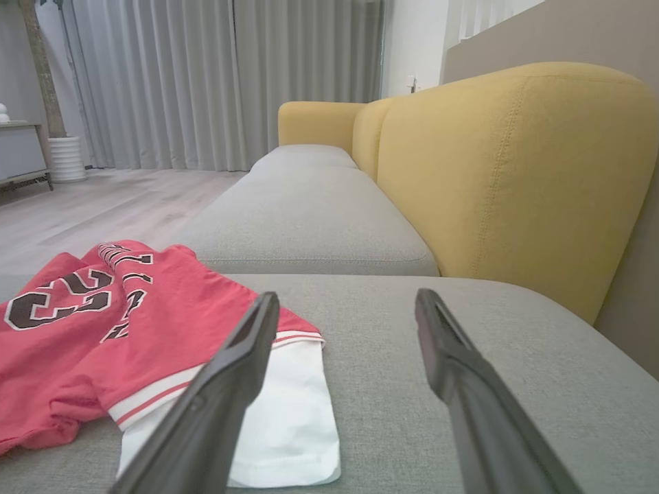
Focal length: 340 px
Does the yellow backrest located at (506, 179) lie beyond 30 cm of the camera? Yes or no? yes
